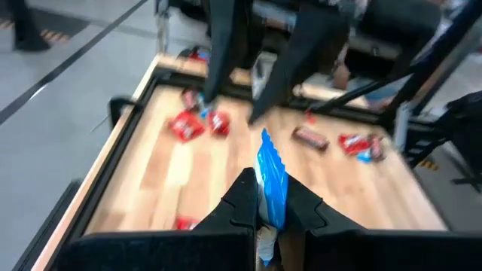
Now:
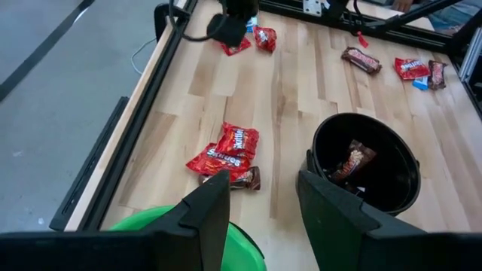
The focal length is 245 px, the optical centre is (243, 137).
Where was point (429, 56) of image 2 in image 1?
[368, 130]
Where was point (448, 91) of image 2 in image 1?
[387, 162]
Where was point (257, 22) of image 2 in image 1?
[212, 106]
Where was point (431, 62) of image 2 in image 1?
[370, 135]
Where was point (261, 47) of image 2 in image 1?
[216, 131]
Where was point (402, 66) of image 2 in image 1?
[346, 141]
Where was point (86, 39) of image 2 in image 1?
[42, 114]
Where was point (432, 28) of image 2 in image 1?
[368, 105]
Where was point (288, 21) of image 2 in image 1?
[240, 105]
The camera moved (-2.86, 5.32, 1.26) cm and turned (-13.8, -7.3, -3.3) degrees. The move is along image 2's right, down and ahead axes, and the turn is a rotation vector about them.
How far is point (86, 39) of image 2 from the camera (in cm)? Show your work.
Same point in image 1: (42, 114)
Lens distortion: small
With the camera's turn undone = (42, 114) rotated by (13.8, 7.3, 3.3) degrees = (83, 46)
Shift in y = 46 - 39 = 7 px, too small to triangulate
Depth ~ 165.0 cm
